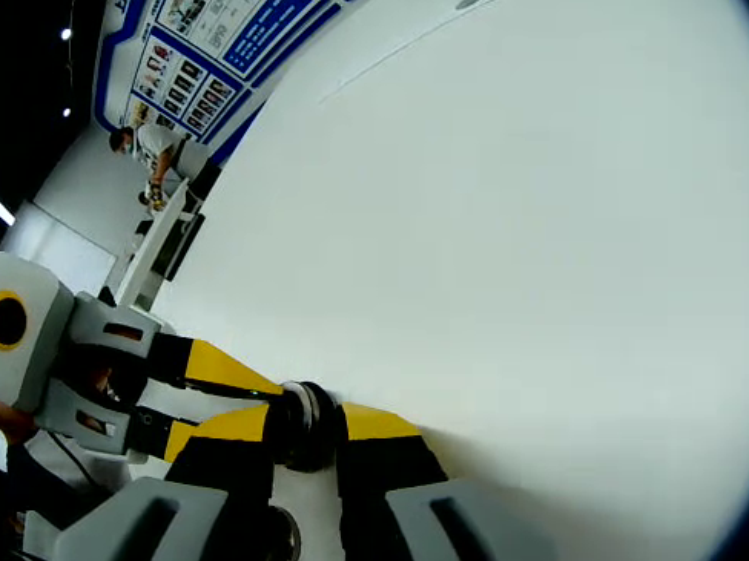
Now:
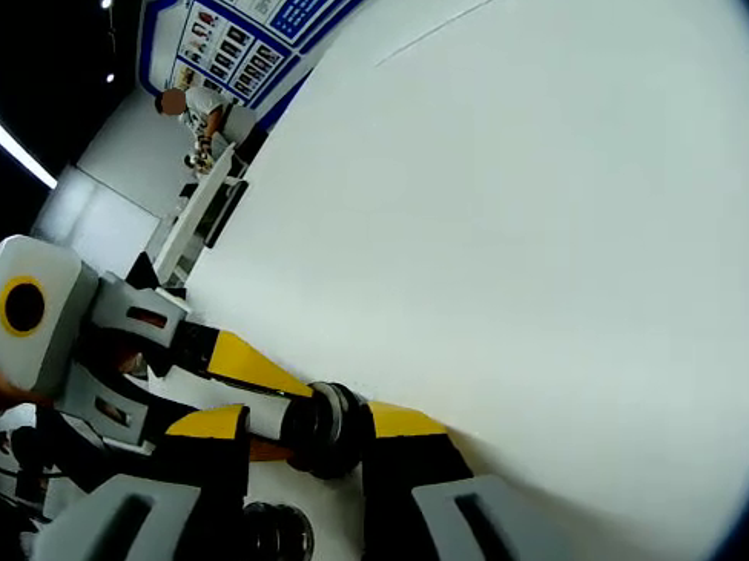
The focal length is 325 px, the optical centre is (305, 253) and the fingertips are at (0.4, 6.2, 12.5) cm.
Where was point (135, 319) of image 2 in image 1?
[112, 334]
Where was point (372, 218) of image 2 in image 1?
[325, 236]
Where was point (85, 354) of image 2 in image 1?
[63, 371]
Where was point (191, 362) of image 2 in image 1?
[166, 372]
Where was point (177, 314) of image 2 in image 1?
[152, 327]
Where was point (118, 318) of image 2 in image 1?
[96, 333]
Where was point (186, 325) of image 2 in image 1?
[161, 337]
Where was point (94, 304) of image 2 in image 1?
[71, 322]
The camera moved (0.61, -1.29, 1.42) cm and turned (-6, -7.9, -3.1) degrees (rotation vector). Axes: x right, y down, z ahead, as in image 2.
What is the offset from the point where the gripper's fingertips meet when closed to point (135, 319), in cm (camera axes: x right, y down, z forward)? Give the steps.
In image 1: (112, 334)
Lens distortion: too large to triangulate
Depth ~ 14.2 cm
Right of the camera ~ -8.3 cm
Down from the camera ~ 3.3 cm
From the fingertips = (right, down, depth) - fingertips = (-8.3, 3.3, 14.2) - (0.4, 6.2, 12.5) = (-8.7, -2.9, 1.7) cm
Is that point where the fingertips would close? no
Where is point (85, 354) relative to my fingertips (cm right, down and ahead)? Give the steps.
In image 1: (63, 371)
Lens distortion: too large to triangulate
Depth ~ 13.9 cm
Right of the camera ~ -11.8 cm
Down from the camera ~ 5.5 cm
From the fingertips = (right, down, depth) - fingertips = (-11.8, 5.5, 13.9) - (0.4, 6.2, 12.5) = (-12.2, -0.7, 1.4) cm
Is that point where the fingertips would close? no
